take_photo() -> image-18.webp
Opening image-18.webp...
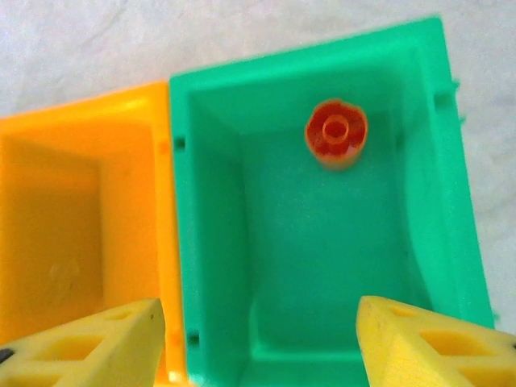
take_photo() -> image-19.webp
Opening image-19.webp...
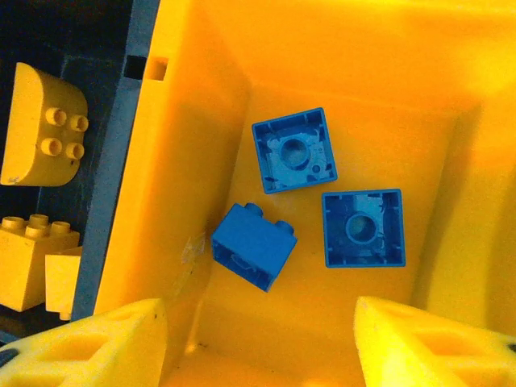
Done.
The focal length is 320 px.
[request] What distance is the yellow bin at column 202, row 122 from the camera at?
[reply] 4.5 inches.
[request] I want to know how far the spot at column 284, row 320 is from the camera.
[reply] 6.3 inches.
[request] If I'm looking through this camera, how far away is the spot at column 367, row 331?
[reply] 3.2 inches.
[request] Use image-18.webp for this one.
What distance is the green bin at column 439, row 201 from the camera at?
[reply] 4.8 inches.
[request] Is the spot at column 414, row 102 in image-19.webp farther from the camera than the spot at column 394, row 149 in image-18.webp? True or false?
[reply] False.
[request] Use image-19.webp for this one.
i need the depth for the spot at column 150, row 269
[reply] 4.1 inches.
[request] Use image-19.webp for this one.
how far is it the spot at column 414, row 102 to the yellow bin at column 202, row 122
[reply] 3.6 inches.
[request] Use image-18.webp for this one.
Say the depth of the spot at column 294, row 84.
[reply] 5.8 inches.
